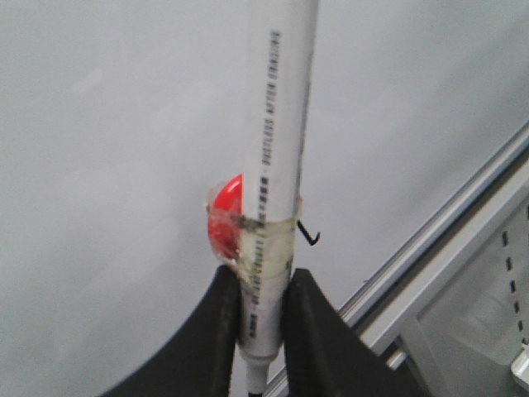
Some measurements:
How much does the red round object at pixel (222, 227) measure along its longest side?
About 2.0 centimeters
